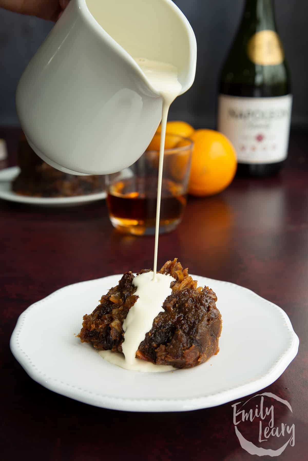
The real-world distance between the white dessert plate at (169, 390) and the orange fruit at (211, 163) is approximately 18.4 inches.
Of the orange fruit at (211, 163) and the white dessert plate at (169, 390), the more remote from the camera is the orange fruit.
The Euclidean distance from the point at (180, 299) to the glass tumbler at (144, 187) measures 11.5 inches.
